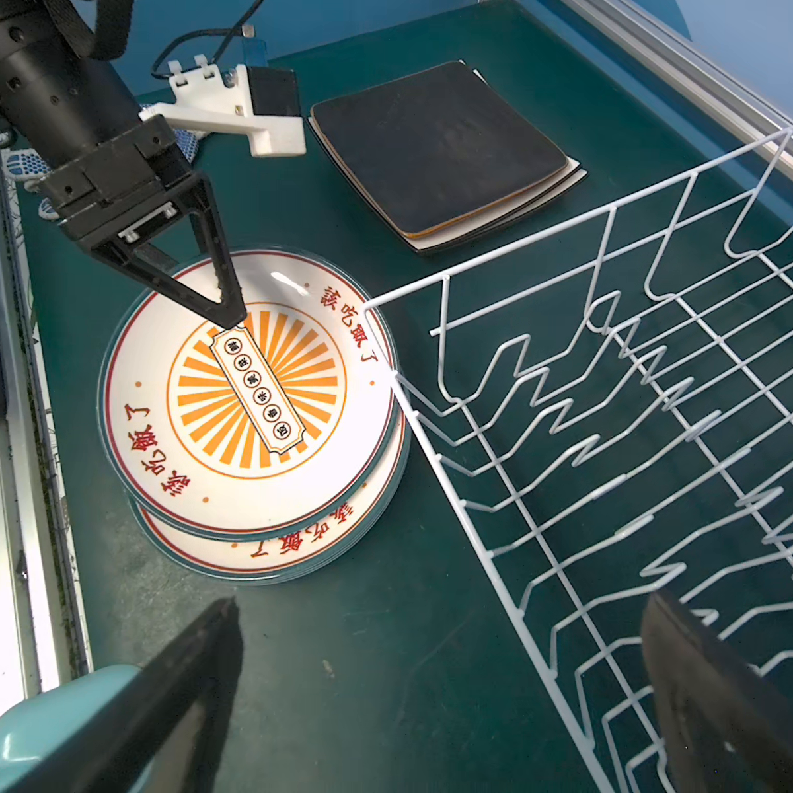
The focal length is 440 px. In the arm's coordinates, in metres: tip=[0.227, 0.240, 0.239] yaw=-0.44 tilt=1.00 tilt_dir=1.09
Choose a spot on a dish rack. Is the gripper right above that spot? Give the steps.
Dish rack: pixel (730, 398)
Where the gripper would land: (406, 634)
Offset right in the image ≈ 0.265 m
Offset up in the image ≈ 0.157 m
Image right, in the arm's axes = (cos(yaw), sin(yaw)) = (cos(-0.44), sin(-0.44)) = (0.905, -0.426)
Image up, in the arm's axes = (-sin(yaw), cos(yaw)) = (0.426, 0.905)
Move = offset right × image right + offset up × image up = 0.265 × (0.905, -0.426) + 0.157 × (0.426, 0.905) = (0.307, 0.029) m
Target = tip + move = (0.227, 0.240) + (0.307, 0.029) = (0.534, 0.269) m
Length of the move = √(0.307² + 0.029²) = 0.308 m
Lined up (within 0.02 m)? 0.308 ≥ 0.02, so no
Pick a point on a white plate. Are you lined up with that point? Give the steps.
White plate: pixel (197, 466)
Where the gripper would land: (406, 634)
Offset right in the image ≈ -0.147 m
Offset up in the image ≈ 0.097 m
Image right, in the arm's axes = (cos(yaw), sin(yaw)) = (cos(-0.44), sin(-0.44)) = (0.905, -0.426)
Image up, in the arm's axes = (-sin(yaw), cos(yaw)) = (0.426, 0.905)
Move = offset right × image right + offset up × image up = -0.147 × (0.905, -0.426) + 0.097 × (0.426, 0.905) = (-0.092, 0.150) m
Target = tip + move = (0.227, 0.240) + (-0.092, 0.150) = (0.135, 0.390) m
Length of the move = √((-0.092)² + 0.150²) = 0.176 m
Lined up (within 0.02 m)? 0.176 ≥ 0.02, so no
